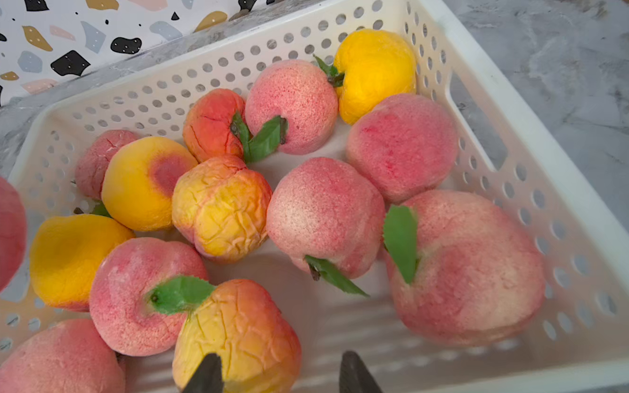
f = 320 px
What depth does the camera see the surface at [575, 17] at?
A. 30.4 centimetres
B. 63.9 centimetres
A
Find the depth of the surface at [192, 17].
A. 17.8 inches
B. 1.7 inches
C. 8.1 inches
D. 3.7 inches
A
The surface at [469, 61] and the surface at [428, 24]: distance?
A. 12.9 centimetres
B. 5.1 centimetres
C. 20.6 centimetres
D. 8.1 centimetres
B
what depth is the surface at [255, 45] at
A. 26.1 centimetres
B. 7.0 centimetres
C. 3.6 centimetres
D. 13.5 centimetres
A
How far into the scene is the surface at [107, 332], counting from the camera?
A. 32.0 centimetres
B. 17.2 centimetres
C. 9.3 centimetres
B
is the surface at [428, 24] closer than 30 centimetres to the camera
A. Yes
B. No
A
